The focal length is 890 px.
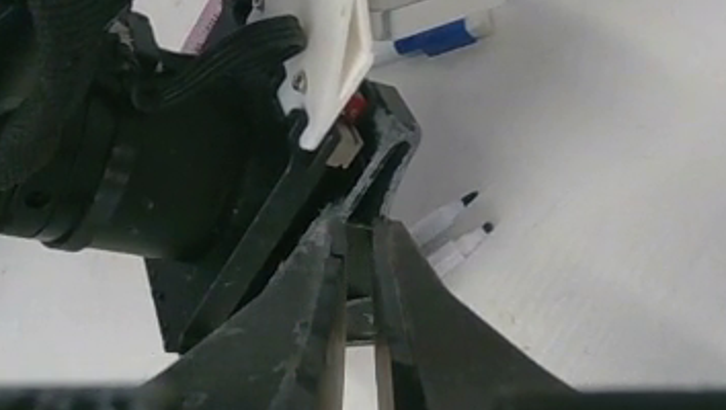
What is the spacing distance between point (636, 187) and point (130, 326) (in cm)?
24.0

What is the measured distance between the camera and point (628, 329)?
0.998 ft

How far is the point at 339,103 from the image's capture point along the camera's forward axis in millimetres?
214

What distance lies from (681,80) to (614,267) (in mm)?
72

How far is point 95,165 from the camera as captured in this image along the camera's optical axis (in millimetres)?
214

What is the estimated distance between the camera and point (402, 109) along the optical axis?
23.9cm

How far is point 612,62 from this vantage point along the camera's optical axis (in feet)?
1.086

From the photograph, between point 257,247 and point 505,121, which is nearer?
point 257,247

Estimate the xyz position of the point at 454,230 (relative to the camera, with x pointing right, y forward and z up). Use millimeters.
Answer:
(35, 346, -9)

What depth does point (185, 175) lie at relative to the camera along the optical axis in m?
0.228

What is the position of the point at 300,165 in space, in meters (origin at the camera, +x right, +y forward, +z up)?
(-0.016, 0.224, 0.010)

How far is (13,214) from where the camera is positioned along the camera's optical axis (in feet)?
0.703

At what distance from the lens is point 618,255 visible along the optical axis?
31.2cm

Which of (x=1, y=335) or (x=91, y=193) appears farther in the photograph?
(x=1, y=335)

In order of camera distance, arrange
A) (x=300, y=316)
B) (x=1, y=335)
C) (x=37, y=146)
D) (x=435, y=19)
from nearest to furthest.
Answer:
(x=300, y=316), (x=37, y=146), (x=435, y=19), (x=1, y=335)

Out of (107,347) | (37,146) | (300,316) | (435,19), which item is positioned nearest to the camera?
(300,316)

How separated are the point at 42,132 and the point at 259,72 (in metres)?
0.073

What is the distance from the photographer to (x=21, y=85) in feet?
0.540

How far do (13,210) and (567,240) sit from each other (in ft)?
0.630

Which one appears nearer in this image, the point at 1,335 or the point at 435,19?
the point at 435,19

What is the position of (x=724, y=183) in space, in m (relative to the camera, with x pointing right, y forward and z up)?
(0.123, 0.300, 0.008)

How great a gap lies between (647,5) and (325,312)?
267 millimetres

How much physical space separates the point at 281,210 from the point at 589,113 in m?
0.150
